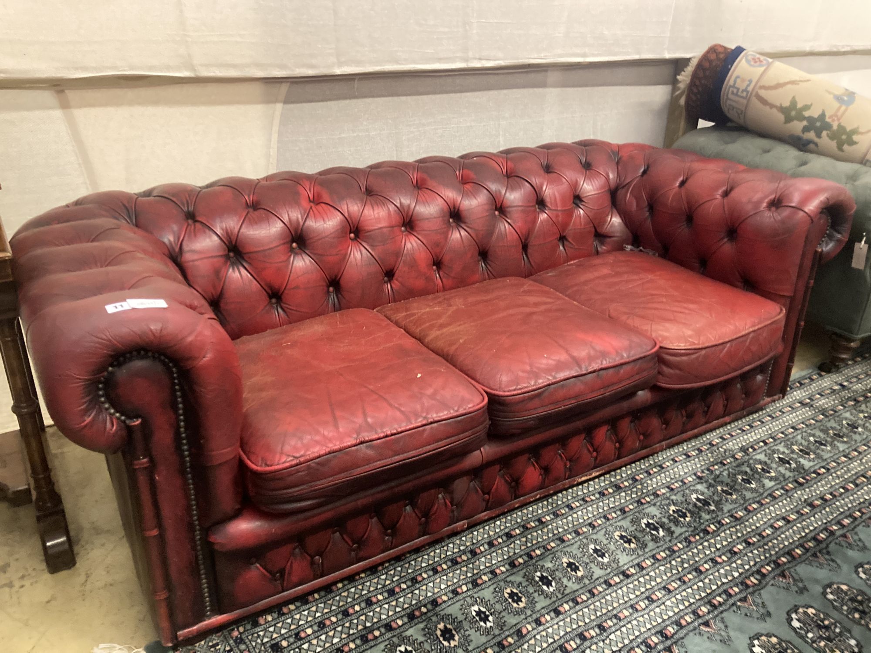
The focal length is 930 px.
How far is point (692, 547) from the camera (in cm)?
208.6
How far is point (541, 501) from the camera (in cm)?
222.4
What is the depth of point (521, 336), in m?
2.123
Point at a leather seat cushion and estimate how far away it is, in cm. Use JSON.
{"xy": [528, 350], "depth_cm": 206.7}
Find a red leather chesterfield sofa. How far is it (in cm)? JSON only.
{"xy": [402, 347], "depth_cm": 208.6}
